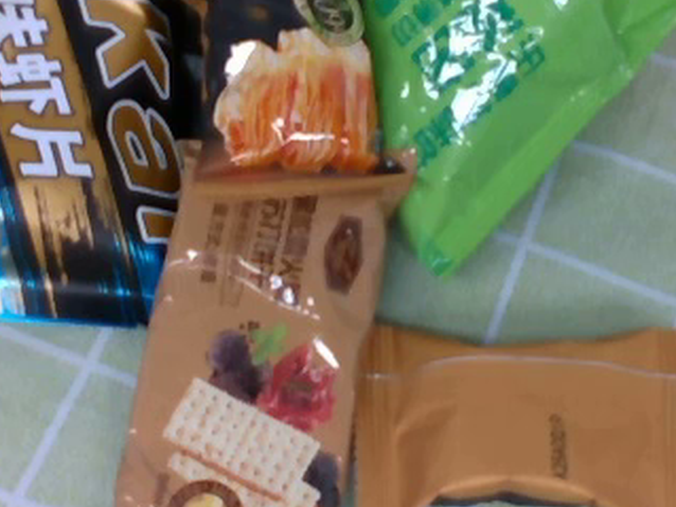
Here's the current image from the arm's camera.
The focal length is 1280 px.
depth reading for point (289, 433): 30.0 cm
the small orange packet located at (526, 429) depth: 30.1 cm
depth at the brown wafer bar located at (244, 442): 30.0 cm
point-to-point distance the small orange packet located at (526, 429)–the brown wafer bar located at (244, 442): 6.6 cm
